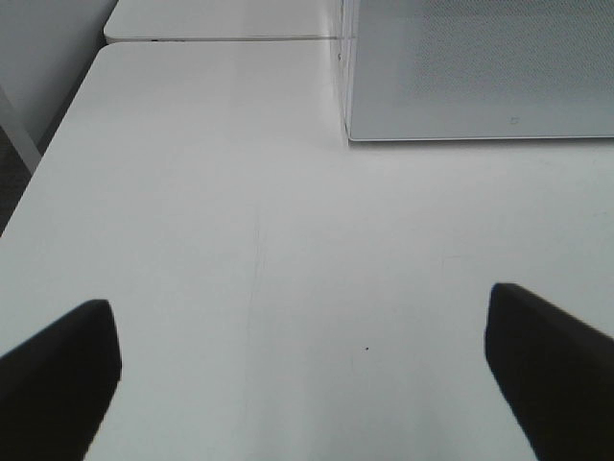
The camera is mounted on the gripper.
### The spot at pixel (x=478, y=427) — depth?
~338 millimetres

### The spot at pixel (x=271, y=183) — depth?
~501 millimetres

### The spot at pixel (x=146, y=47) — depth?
~685 millimetres

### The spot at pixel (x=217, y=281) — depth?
~422 millimetres

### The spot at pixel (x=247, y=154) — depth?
~532 millimetres

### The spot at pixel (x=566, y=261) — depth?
~428 millimetres

